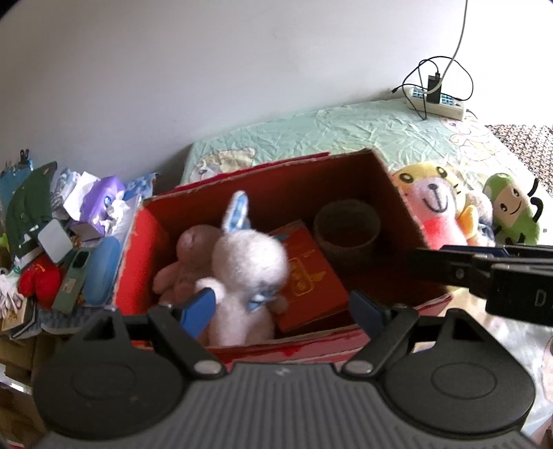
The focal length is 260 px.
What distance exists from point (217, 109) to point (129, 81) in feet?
0.81

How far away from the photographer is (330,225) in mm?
328

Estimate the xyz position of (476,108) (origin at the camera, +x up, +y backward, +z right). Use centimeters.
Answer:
(42.1, -63.7, 66.7)

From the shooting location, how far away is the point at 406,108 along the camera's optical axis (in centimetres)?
56.1

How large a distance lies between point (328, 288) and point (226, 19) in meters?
0.57

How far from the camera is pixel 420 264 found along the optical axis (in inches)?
6.92

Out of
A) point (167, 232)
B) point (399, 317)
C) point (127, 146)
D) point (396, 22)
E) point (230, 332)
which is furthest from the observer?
point (127, 146)

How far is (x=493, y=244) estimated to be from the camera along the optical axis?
0.26 metres

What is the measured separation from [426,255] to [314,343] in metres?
0.10

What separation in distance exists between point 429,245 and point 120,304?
28.0cm

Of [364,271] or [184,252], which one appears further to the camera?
[364,271]

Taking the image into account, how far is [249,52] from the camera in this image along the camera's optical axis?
48.2cm

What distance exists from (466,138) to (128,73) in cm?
80.8

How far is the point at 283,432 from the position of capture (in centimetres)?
3.8

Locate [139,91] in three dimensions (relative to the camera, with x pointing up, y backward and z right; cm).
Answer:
(33.9, -49.1, -35.8)

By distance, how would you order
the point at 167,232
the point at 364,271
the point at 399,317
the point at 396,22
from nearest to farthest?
the point at 399,317 → the point at 364,271 → the point at 167,232 → the point at 396,22

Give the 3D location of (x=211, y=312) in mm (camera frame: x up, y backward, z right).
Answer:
(-44, -128, -40)

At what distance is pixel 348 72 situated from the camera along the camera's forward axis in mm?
548

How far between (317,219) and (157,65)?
522mm

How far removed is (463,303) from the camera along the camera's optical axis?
0.26m

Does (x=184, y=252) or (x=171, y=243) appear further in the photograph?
(x=171, y=243)

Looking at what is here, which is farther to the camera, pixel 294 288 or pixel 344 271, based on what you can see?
pixel 344 271

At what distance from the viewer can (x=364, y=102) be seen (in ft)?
2.00
